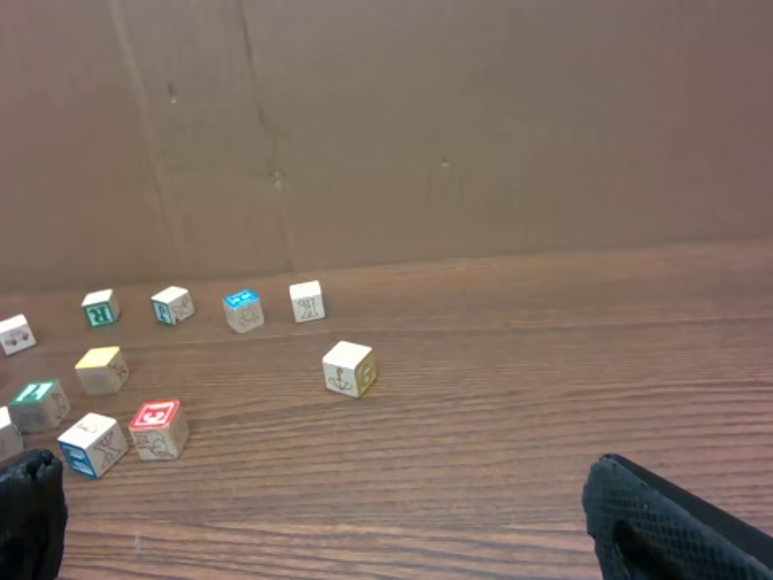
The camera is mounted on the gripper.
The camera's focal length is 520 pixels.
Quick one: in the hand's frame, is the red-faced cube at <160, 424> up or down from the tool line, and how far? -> 16.8 cm down.
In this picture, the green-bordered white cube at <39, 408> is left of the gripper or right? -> Left.
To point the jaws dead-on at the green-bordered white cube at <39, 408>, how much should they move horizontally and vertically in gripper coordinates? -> 24.1 cm left, then 19.1 cm down.
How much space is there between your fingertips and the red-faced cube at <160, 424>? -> Approx. 30.4 cm.
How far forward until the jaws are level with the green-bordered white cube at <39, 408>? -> Approx. 26.7 cm.
